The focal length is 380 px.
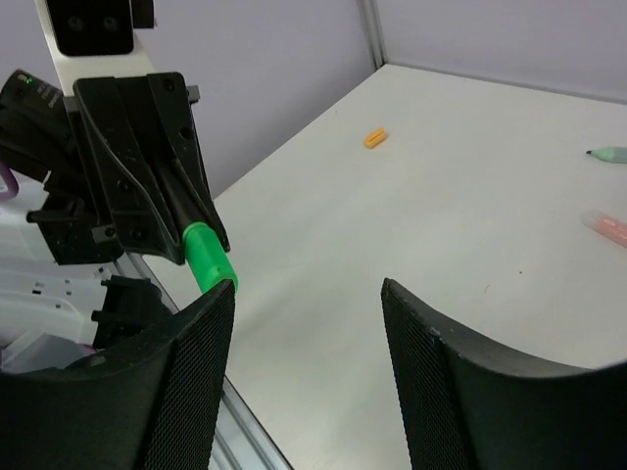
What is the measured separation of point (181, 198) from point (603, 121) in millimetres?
653

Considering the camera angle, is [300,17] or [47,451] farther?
[300,17]

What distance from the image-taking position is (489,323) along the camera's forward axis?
437mm

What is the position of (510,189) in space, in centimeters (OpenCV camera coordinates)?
(28.7, -6.8, 55.1)

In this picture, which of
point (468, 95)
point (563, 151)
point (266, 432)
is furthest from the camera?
point (468, 95)

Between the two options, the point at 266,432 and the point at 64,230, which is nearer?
the point at 64,230

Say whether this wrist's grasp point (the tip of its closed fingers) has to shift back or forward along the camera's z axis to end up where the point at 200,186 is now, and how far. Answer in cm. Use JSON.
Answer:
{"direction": "forward", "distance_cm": 5.7}

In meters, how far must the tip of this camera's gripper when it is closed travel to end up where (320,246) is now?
0.45

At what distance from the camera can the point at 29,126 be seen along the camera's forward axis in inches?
10.81

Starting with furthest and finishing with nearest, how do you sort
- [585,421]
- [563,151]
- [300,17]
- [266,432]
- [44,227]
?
[300,17] → [563,151] → [266,432] → [44,227] → [585,421]

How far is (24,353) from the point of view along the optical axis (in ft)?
2.16

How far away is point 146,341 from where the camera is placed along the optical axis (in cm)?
9.0

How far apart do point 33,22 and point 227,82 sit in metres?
0.31

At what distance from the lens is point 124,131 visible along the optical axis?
0.21 metres

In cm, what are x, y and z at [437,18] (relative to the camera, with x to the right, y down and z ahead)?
(25.1, -43.7, 76.1)

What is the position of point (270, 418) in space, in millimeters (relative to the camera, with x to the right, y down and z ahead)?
(-48, 214, 448)

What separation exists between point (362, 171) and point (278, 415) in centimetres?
42.0

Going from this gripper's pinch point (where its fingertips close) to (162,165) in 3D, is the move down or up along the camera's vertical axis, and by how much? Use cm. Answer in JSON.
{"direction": "up", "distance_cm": 6.0}

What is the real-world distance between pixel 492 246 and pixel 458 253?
0.04m

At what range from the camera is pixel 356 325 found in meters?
0.49

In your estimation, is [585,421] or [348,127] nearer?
[585,421]

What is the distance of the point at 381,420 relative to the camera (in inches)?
16.06

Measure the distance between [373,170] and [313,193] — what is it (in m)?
0.11

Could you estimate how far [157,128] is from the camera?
0.23 metres

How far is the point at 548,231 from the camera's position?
48.8 cm

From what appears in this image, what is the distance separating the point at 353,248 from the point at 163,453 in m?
0.51

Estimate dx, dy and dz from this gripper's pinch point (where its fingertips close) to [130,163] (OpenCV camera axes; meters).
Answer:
(-0.094, -0.060, 0.053)
